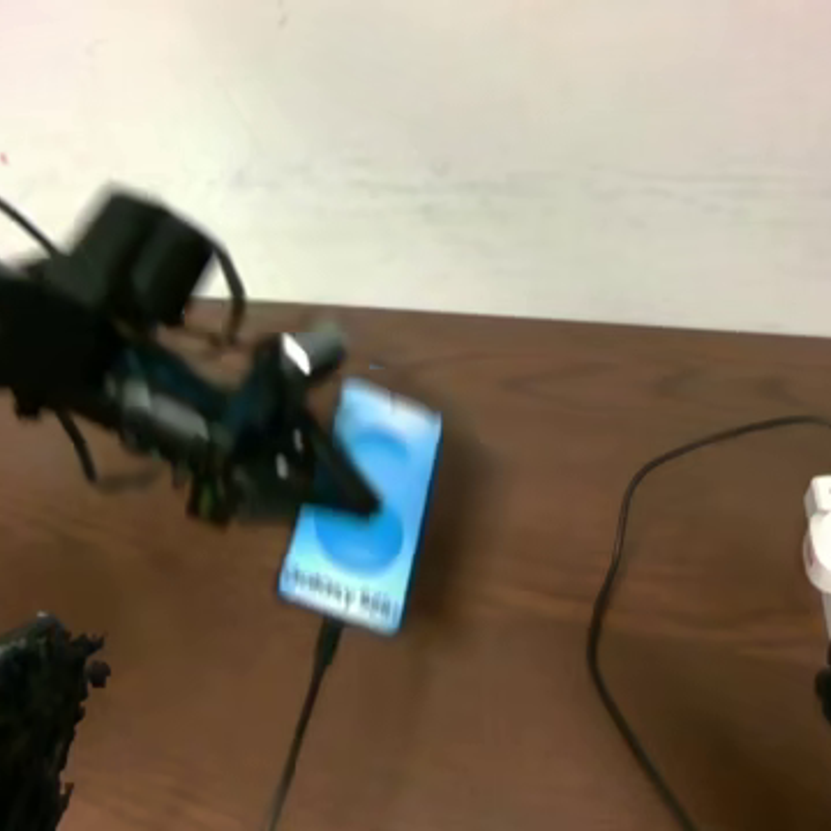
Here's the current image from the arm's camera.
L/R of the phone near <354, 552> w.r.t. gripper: left
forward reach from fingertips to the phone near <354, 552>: 0.28 metres
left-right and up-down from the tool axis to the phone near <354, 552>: 0.05 metres left, 0.17 metres down
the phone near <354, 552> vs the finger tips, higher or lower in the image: higher
